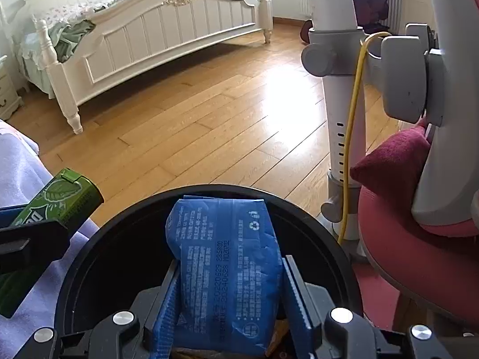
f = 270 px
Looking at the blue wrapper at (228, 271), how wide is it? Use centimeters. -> Around 4 cm across.
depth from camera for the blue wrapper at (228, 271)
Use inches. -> Looks like 4 in.
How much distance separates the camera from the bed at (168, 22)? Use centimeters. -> It's about 149 cm away.
